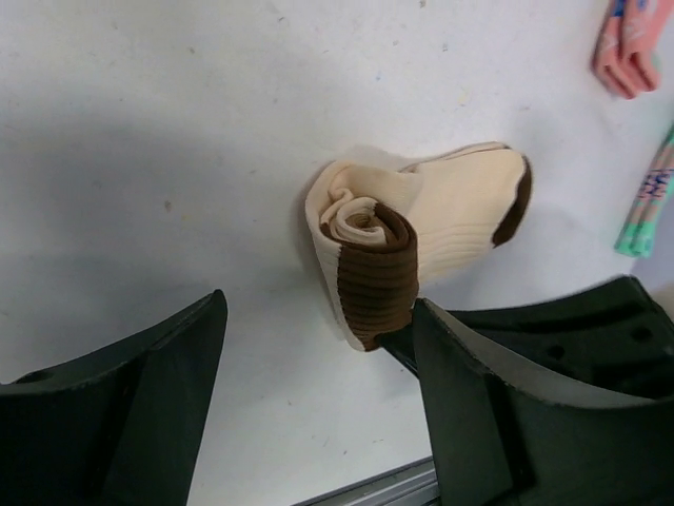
Looking through the camera, the point at column 472, row 434 is about 8.6 centimeters away.
The point at column 548, row 267 lies at roughly 39.1 centimeters from the camera.
The difference in camera distance, the point at column 339, row 308 minus the point at column 257, row 160, is 2.7 centimeters.
From the lens, the point at column 552, row 221 is about 36.0 centimeters away.
The point at column 669, row 220 has a depth from the camera of 61.5 centimeters.
From the point at column 472, row 434 to the point at column 257, row 160 it is 12.0 centimeters.
Seen from the camera, the point at column 520, row 146 lies at a depth of 28.1 centimeters.
